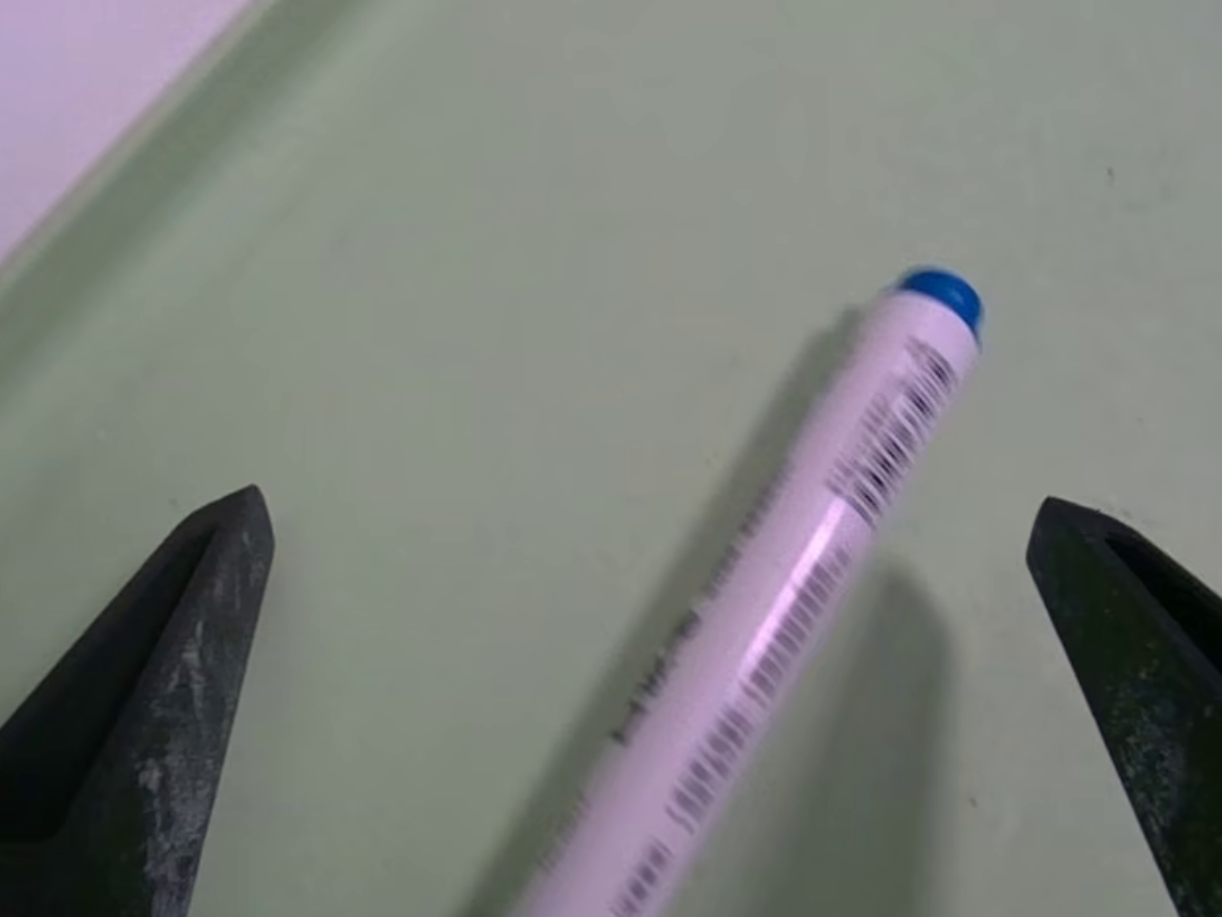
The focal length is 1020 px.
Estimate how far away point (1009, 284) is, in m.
0.16
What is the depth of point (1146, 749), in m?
0.10
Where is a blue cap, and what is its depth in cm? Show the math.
Location: (928, 282)
Edges: (909, 271), (981, 317)
Apparent size = √((981 − 909)² + (317 − 271)²) = 85 px
Physical size ≈ 1.2 cm
Depth = focal length × physical size / apparent size = 1020 × 1.2 / 85 = 14.4 cm
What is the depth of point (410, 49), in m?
0.16
